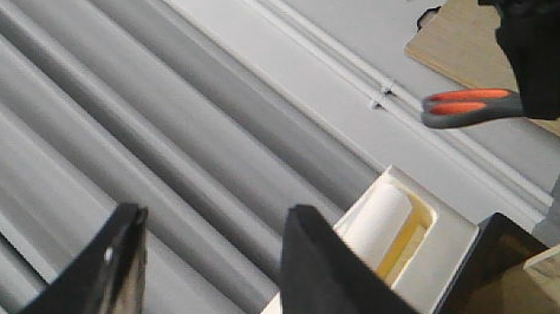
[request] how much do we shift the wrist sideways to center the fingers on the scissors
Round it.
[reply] right 19 cm
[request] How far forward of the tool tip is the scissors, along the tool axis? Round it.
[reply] approximately 32 cm
